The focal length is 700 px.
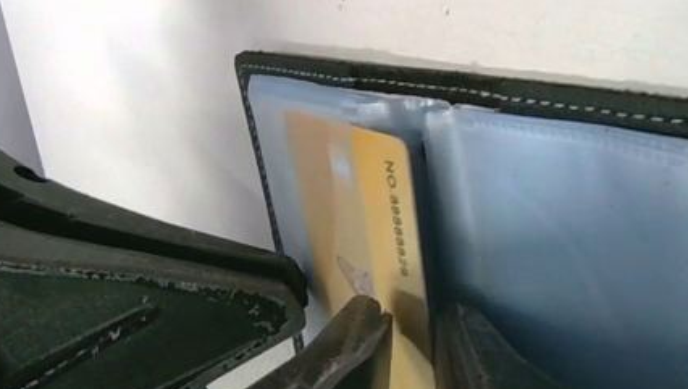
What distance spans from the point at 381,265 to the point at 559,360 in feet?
0.15

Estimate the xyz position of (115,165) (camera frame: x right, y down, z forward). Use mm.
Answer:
(-117, -14, 379)

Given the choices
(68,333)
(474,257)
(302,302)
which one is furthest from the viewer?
(302,302)

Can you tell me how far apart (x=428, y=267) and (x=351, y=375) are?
48 mm

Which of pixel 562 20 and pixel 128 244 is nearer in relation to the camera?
pixel 562 20

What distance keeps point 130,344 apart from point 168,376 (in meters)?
0.01

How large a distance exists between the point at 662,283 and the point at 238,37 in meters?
0.15

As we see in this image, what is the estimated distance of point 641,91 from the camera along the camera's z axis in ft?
0.33

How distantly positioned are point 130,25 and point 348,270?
0.17m

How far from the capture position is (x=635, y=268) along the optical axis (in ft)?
0.33

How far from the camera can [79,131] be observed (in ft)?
1.41

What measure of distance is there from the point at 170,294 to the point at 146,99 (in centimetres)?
15.2

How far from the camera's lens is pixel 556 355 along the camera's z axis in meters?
0.12

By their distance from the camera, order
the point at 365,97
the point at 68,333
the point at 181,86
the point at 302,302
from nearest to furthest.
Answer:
the point at 365,97 → the point at 68,333 → the point at 302,302 → the point at 181,86

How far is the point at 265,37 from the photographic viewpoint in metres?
0.20

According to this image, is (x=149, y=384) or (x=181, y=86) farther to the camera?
(x=181, y=86)

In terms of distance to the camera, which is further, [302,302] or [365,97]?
[302,302]

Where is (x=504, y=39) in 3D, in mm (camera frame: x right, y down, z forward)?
(29, -27, 122)

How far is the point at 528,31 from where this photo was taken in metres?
0.12

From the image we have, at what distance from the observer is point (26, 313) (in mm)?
170

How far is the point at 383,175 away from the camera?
0.467 ft

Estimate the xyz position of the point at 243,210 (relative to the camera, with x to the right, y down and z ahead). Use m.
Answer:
(-0.034, 0.006, 0.247)

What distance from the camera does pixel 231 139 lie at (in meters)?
0.24
